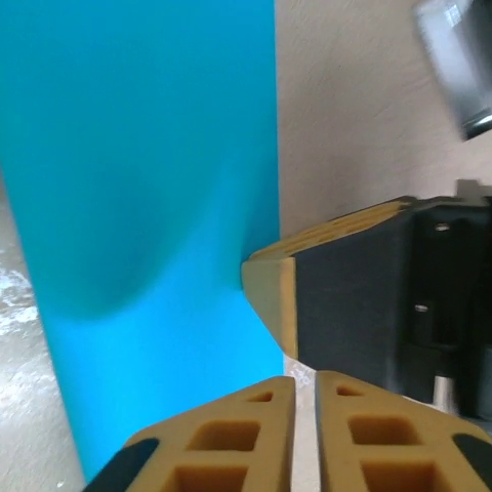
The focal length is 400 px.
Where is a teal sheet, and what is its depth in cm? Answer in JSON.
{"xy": [130, 108], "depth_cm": 11.8}
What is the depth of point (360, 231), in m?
0.117
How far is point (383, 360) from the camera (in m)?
0.123
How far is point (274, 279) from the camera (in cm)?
13.0
